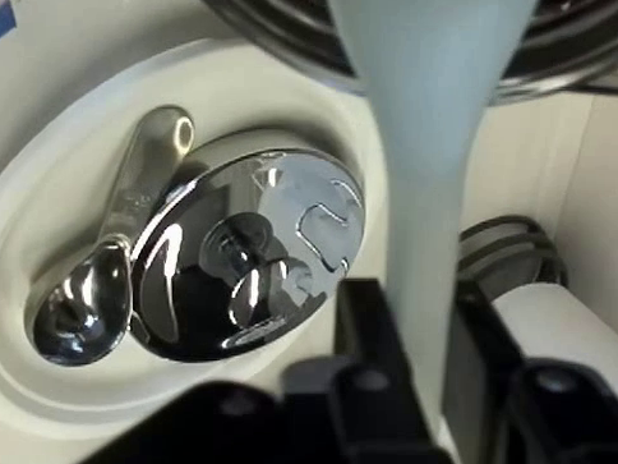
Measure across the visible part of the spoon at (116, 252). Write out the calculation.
Physical span: about 11.4 cm
Edges: (50, 360), (194, 127)
Apparent span = sqrt((194 - 50)^2 + (360 - 127)^2) = 274 px
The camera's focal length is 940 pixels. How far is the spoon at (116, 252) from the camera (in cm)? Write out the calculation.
Distance = focal length * physical span / apparent span = 940 * 11.4 / 274 = 39.1 cm
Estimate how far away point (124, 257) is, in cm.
39.3
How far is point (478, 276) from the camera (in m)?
0.555
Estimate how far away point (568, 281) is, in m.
0.633
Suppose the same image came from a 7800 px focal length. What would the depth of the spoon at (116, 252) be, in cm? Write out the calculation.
Distance = focal length * physical span / apparent span = 7800 * 11.4 / 274 = 324.5 cm
